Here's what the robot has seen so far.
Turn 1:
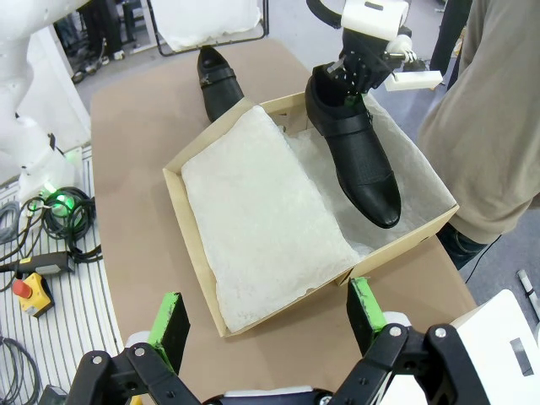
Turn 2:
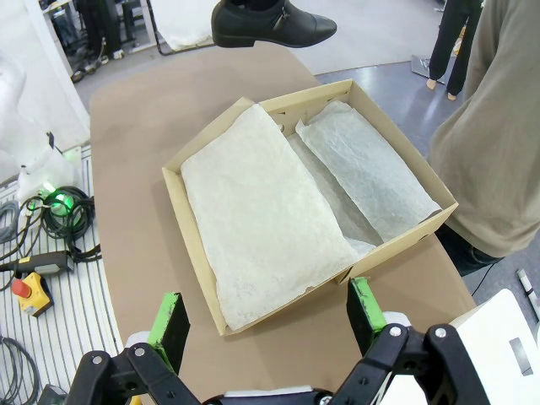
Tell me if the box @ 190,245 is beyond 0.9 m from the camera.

no

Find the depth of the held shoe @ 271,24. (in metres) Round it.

0.48

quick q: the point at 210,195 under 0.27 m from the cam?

no

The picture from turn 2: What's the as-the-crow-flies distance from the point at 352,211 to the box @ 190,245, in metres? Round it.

0.30

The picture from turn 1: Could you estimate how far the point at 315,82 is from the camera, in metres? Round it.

0.44

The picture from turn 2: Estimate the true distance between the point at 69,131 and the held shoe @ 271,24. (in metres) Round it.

1.78

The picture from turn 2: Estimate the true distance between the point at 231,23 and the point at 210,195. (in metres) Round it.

0.31

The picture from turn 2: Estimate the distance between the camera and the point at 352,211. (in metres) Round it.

0.55

